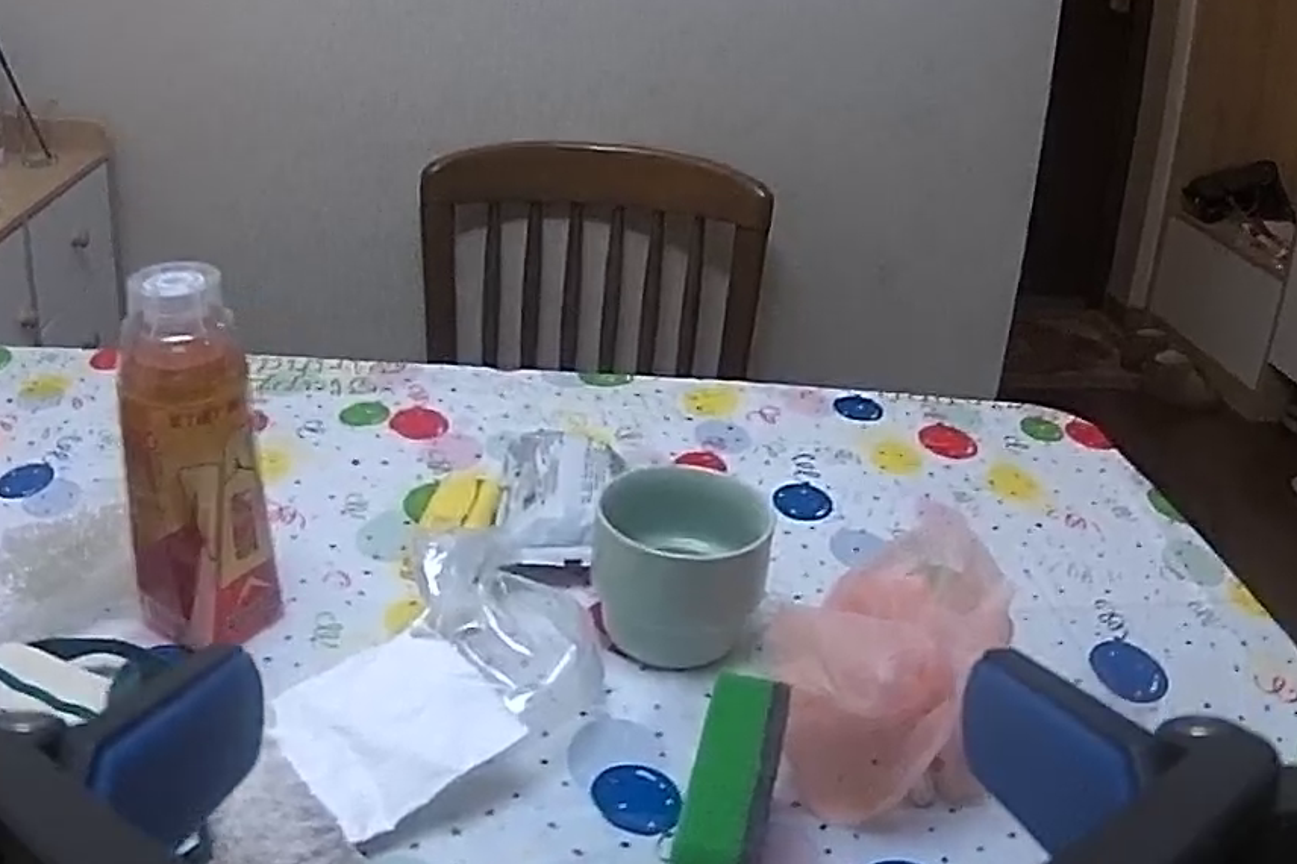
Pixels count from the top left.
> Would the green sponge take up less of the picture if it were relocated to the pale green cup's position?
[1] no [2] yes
[2]
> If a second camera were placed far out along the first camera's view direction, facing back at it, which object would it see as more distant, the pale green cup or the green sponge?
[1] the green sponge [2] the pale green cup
[1]
